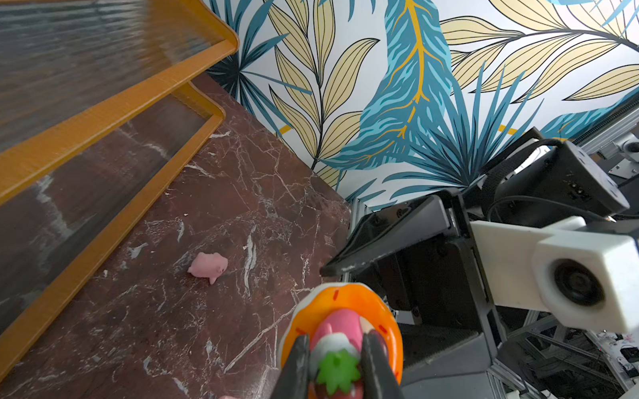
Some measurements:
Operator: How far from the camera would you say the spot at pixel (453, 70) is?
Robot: about 23.9 in
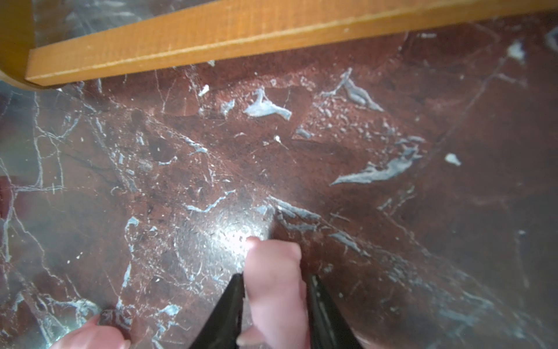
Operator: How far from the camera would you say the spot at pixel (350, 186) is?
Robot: about 3.7 in
